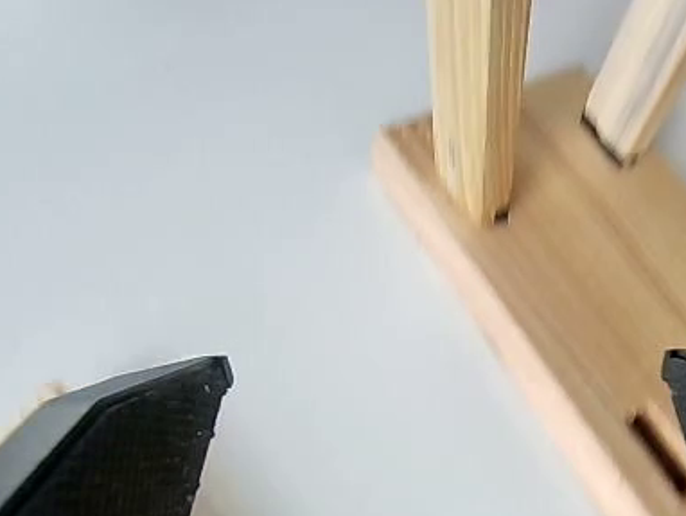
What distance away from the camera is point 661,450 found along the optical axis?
0.175 m

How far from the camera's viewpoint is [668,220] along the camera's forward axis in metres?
0.237

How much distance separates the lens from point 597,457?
17.6 cm

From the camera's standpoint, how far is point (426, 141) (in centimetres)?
24.6

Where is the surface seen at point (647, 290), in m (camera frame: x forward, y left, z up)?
(0.214, -0.128, -0.013)

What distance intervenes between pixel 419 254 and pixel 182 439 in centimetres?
16.7

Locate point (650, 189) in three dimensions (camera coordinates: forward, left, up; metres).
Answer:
(0.247, -0.146, 0.033)

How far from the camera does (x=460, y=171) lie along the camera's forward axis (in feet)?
0.722

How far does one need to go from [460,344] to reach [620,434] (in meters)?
0.070

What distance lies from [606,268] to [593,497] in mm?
94

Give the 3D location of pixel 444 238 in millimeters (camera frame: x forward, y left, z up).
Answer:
(225, -42, 8)

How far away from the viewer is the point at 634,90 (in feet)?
0.794

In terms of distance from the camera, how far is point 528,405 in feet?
0.664

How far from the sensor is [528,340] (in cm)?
19.6

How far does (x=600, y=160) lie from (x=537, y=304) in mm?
92

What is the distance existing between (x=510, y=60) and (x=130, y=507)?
171mm

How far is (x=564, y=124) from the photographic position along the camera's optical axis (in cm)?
26.3
